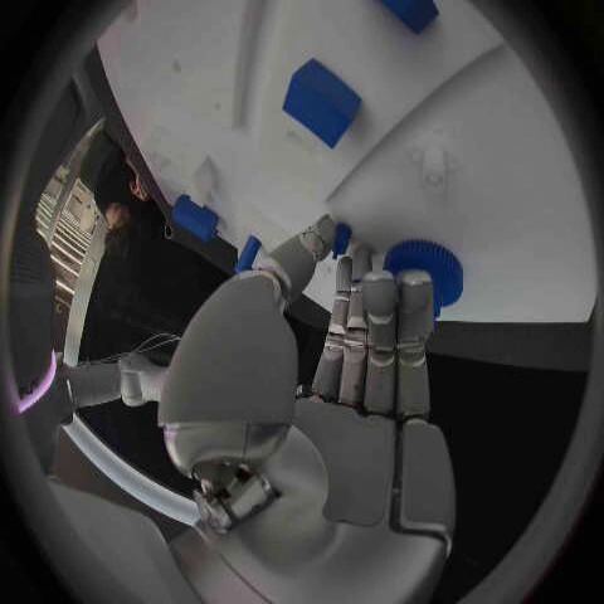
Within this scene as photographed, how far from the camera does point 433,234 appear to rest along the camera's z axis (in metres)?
0.081

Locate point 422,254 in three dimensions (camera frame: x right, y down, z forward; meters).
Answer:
(0.071, -0.024, 0.088)

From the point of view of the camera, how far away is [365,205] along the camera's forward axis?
93 mm

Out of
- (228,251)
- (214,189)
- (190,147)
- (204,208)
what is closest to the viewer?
(190,147)

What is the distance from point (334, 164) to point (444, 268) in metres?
0.082

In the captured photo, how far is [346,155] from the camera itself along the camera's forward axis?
0.215 ft

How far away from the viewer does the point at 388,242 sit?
108 millimetres

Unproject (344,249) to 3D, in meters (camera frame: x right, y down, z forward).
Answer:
(0.028, -0.031, 0.118)

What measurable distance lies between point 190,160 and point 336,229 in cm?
12.8

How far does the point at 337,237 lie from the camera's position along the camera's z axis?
4.53 inches

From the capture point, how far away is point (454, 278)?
8.4 cm

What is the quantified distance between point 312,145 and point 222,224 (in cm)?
19.1

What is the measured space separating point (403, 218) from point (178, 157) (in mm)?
173

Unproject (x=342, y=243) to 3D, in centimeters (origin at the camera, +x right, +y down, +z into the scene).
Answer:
(2.6, -3.3, 11.5)

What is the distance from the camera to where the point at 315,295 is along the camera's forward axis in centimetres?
29.9

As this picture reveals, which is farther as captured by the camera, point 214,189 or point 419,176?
point 214,189

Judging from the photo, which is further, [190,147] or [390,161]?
[190,147]

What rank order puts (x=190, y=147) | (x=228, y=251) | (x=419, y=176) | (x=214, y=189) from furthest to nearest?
(x=228, y=251)
(x=214, y=189)
(x=190, y=147)
(x=419, y=176)

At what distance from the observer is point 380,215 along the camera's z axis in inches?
3.68

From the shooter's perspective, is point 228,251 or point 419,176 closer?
point 419,176

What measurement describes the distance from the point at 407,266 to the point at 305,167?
0.263 feet

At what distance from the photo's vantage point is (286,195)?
11.5 centimetres

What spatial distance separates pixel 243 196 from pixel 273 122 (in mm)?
86
